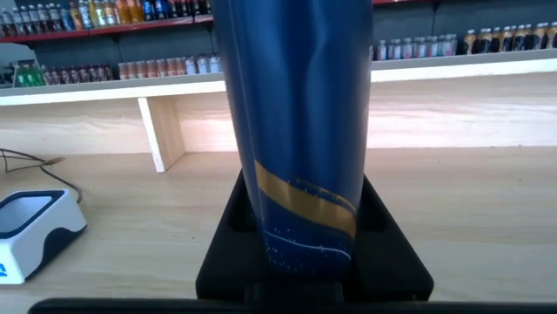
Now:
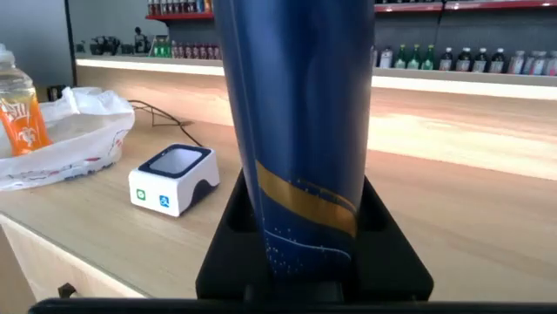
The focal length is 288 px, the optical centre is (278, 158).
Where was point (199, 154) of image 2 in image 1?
[49, 199]
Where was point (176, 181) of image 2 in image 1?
[10, 241]
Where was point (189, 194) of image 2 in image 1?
[37, 251]
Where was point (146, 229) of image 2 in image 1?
out of view
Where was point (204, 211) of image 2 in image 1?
[64, 266]
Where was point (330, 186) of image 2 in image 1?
on the gripper
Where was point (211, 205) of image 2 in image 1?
[76, 255]
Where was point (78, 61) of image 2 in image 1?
out of view
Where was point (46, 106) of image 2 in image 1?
out of view
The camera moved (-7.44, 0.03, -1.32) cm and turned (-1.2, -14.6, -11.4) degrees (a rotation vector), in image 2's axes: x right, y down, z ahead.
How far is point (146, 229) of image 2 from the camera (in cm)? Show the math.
Same point in image 1: out of view, so can't triangulate
Depth ≈ 36.8 cm
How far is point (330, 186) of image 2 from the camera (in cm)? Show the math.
Same point in image 1: it moves with the camera, so can't triangulate
Depth ≈ 5.9 cm
